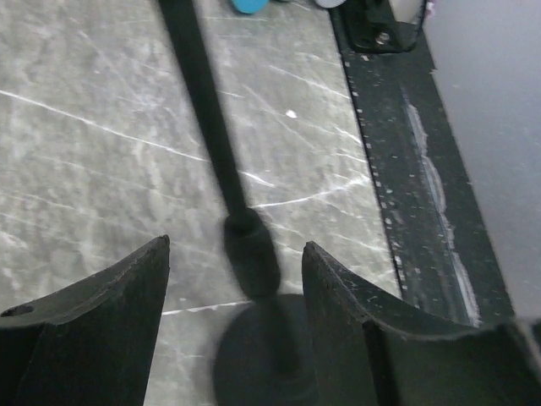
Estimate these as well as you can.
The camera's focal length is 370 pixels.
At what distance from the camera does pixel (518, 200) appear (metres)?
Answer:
Pixel (518, 200) sits about 0.418 metres away.
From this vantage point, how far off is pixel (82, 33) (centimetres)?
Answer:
I'd estimate 32.0 centimetres.
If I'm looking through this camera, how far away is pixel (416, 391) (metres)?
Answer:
Close to 0.056 metres.
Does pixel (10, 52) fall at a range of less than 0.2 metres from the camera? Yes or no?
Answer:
No.
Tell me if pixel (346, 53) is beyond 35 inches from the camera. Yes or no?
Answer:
No.
